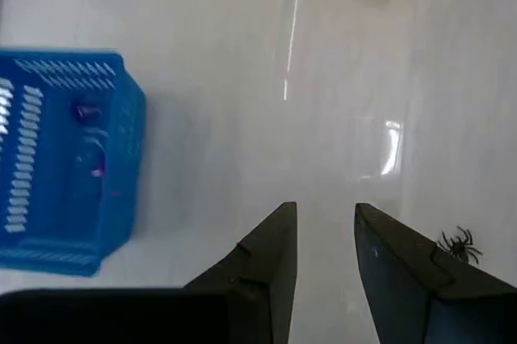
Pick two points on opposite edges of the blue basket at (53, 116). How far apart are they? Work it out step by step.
Physical size ≈ 15.0 cm
Opposite edges: (36, 269), (59, 51)
Size in the image = √((59 − 36)² + (269 − 51)²) = 219 px
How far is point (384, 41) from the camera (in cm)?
27.4
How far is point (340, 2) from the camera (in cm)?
28.0
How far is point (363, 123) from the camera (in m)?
0.270
